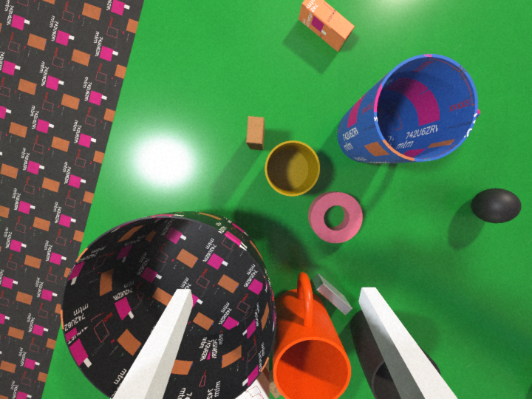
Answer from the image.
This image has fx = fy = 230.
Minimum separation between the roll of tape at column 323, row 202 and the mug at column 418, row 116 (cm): 4.2
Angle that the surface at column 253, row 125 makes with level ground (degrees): 0
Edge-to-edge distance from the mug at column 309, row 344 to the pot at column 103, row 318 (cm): 1.0
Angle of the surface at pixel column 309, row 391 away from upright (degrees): 0
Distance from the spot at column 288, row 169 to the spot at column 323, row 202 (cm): 6.0
